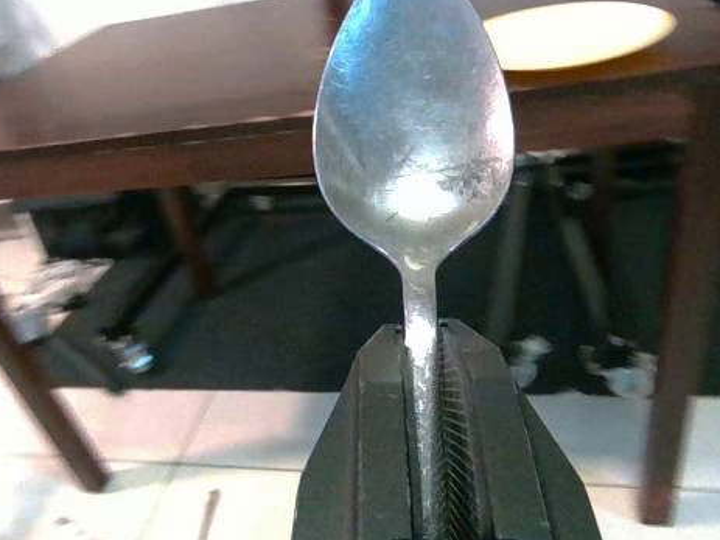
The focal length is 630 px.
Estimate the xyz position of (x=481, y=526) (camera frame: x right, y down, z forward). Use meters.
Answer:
(0.013, 0.027, 0.066)

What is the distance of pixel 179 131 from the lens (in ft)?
2.00

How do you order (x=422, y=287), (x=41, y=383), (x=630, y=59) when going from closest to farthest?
1. (x=422, y=287)
2. (x=630, y=59)
3. (x=41, y=383)

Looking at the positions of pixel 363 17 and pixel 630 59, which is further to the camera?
pixel 630 59

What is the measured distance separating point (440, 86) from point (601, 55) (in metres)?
0.50

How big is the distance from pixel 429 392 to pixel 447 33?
0.07 metres

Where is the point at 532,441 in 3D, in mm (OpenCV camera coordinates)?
(21, 21, 77)

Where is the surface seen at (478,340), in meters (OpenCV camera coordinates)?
(0.018, 0.011, 0.097)

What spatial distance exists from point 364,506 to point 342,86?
0.08 metres

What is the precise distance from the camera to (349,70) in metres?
0.12

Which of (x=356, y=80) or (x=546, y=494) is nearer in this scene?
(x=546, y=494)

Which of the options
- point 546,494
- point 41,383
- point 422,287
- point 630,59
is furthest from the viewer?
point 41,383

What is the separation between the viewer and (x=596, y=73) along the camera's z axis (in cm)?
53.1

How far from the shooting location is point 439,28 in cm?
11.8

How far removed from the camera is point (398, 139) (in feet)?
0.38

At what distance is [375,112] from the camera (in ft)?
0.38

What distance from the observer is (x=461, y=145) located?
0.12m

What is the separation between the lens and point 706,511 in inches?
33.96

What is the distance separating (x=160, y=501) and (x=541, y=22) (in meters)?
0.93

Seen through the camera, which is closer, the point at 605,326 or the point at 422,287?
the point at 422,287

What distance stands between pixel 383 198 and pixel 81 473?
1.06 meters

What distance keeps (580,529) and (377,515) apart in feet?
0.07

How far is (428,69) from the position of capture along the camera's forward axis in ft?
0.38
